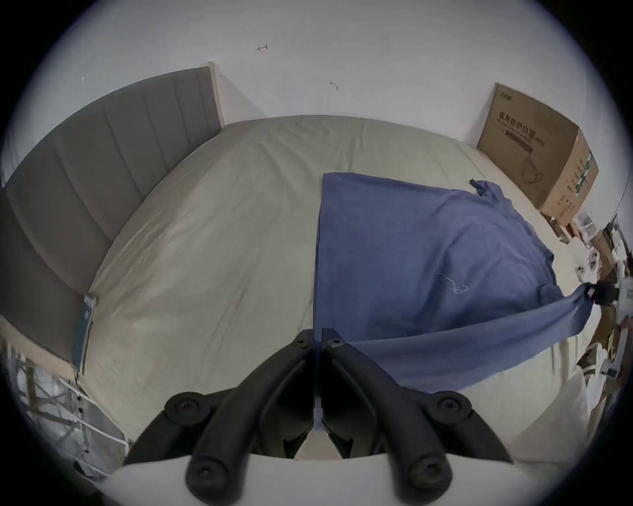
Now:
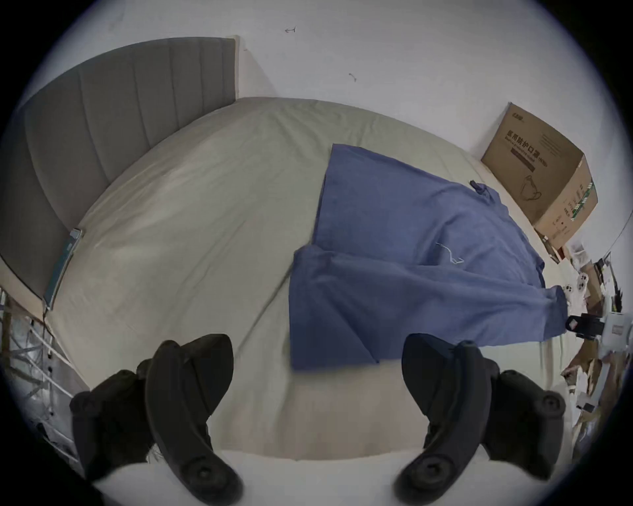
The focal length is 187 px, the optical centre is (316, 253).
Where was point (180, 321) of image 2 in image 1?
[207, 388]
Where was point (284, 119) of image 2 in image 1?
[272, 147]
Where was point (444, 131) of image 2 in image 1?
[436, 125]
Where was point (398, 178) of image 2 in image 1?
[396, 201]
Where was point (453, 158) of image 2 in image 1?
[449, 156]
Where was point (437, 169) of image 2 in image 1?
[434, 177]
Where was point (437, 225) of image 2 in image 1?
[439, 250]
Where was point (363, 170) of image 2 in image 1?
[358, 200]
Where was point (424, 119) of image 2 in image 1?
[413, 116]
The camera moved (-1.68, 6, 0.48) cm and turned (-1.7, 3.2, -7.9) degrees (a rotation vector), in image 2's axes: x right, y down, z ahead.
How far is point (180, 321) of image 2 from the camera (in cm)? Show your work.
Match in image 1: (207, 388)
Lens distortion: too large to triangulate
Depth by eye ≈ 13.8 cm
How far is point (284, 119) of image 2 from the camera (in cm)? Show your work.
Match in image 1: (272, 147)
Lens distortion: too large to triangulate
Depth by eye ≈ 46.8 cm
